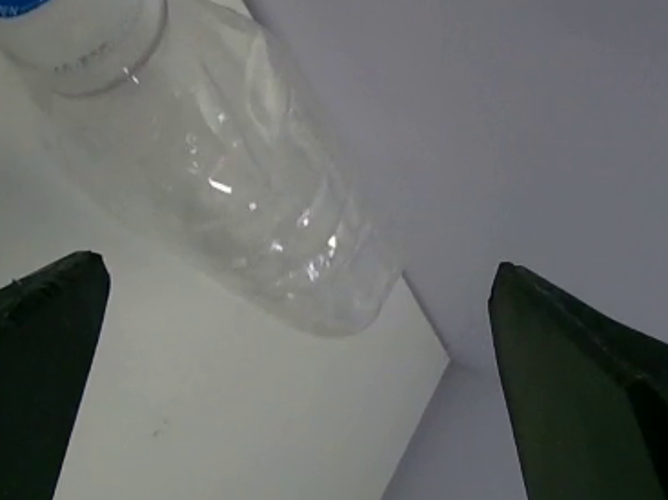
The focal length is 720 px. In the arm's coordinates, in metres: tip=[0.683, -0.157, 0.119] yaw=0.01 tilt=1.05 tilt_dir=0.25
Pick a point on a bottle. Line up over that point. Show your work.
Bottle: pixel (219, 170)
Where the gripper would land: (36, 156)
Error right in the image ≈ 0.052 m
Error up in the image ≈ -0.033 m
Image right, in the arm's axes = (cos(yaw), sin(yaw)) = (cos(0.01), sin(0.01)) = (1.000, 0.010)
Image up, in the arm's axes = (-sin(yaw), cos(yaw)) = (-0.010, 1.000)
Move = error right * image right + error up * image up = 0.052 * (1.000, 0.010) + (-0.033) * (-0.010, 1.000) = (0.052, -0.032) m
New position = tip + move = (0.683, -0.157) + (0.052, -0.032) = (0.735, -0.189) m
Distance to move = sqrt(0.052^2 + (-0.032)^2) = 0.061 m
Lined up before the move (within 0.02 m)? 0.061 >= 0.02, so no
